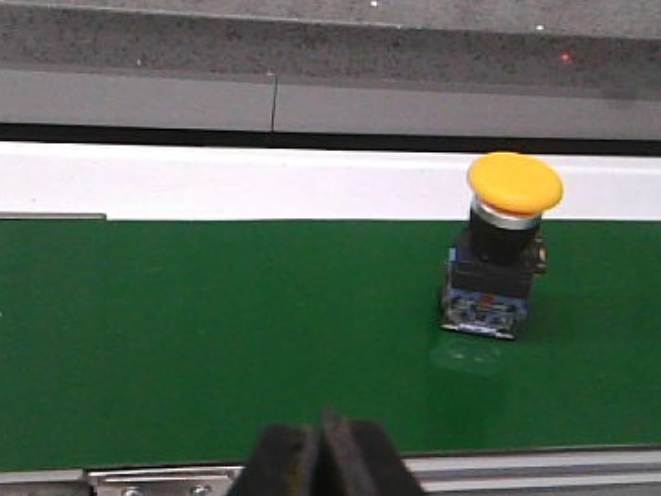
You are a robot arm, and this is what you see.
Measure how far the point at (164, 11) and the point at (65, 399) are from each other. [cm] 29.7cm.
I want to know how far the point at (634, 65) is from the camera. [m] 0.617m.
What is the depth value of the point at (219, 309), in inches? 15.3in.
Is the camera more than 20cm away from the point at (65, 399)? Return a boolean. True
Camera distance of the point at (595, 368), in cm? 38.5cm.
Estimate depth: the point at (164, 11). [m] 0.558m.
